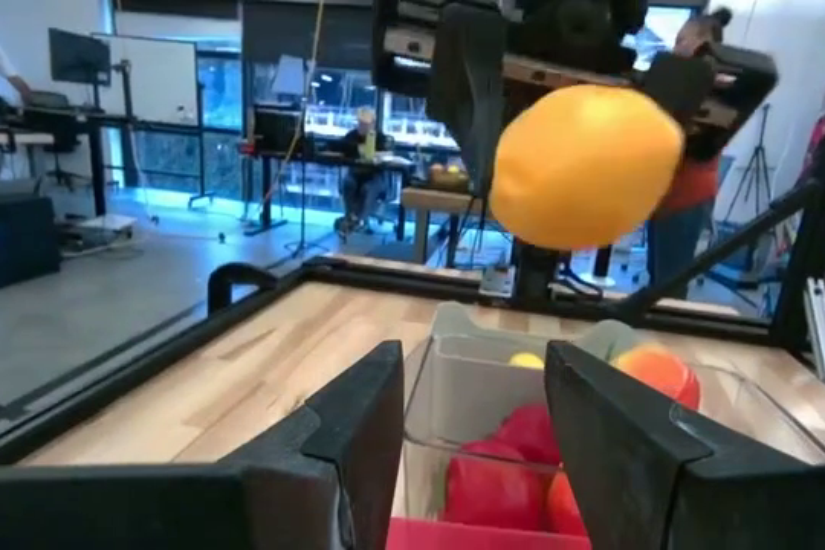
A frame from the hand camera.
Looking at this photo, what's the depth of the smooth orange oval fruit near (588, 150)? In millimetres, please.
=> About 155mm from the camera.
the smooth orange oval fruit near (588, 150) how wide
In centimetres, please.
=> Approximately 6cm.
